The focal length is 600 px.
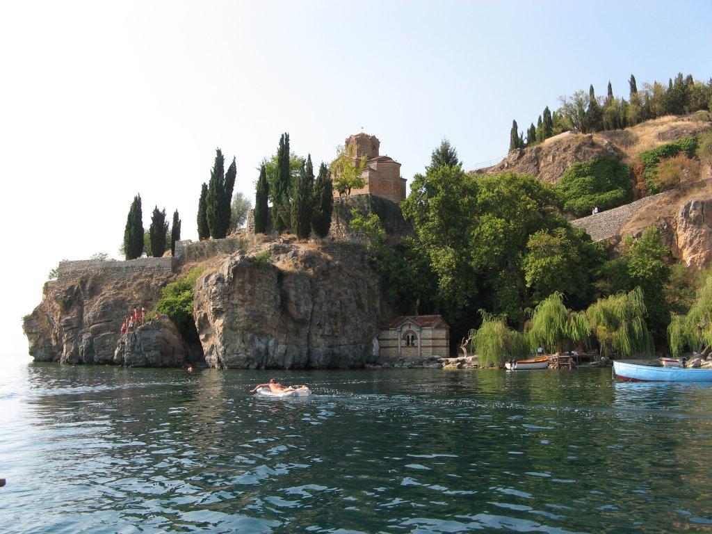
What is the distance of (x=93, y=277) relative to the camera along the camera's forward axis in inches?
2510

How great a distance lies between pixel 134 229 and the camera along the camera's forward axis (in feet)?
221

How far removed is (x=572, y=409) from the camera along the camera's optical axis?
2102 cm

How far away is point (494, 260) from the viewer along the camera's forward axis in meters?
52.6

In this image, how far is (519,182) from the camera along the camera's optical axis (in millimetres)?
54562

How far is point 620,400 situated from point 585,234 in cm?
3560

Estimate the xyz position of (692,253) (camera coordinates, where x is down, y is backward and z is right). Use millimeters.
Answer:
(-1146, -50688, 28462)

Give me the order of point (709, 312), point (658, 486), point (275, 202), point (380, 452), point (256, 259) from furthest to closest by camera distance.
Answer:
point (275, 202), point (256, 259), point (709, 312), point (380, 452), point (658, 486)

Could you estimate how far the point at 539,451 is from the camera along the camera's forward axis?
14.3m

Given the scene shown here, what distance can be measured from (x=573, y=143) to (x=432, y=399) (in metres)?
60.7

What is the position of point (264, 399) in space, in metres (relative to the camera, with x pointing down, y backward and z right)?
(5.77, -26.14, -3.98)

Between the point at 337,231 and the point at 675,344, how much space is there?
115ft

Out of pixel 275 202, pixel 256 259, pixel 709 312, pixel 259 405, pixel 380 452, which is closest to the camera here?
pixel 380 452

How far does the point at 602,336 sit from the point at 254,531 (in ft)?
125

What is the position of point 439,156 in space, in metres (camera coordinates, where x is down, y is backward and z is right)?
(-13.73, -74.25, 10.37)

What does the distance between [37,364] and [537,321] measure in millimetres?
50085

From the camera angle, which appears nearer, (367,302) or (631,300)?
(631,300)

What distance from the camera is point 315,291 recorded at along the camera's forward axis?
175 feet

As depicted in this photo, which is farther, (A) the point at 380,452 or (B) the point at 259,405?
(B) the point at 259,405

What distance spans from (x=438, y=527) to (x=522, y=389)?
67.1 ft

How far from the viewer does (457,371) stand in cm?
4347

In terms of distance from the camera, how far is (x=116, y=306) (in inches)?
2391

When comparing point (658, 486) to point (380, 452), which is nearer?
point (658, 486)
